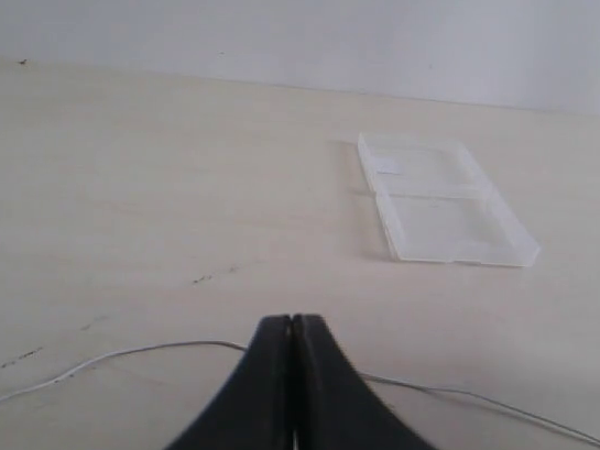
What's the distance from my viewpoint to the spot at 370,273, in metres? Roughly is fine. 0.41
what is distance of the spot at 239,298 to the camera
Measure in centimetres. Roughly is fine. 37
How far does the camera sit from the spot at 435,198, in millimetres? 499
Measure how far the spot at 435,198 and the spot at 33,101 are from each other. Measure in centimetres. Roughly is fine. 41
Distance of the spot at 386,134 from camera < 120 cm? Yes
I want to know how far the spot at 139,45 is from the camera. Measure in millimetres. 624
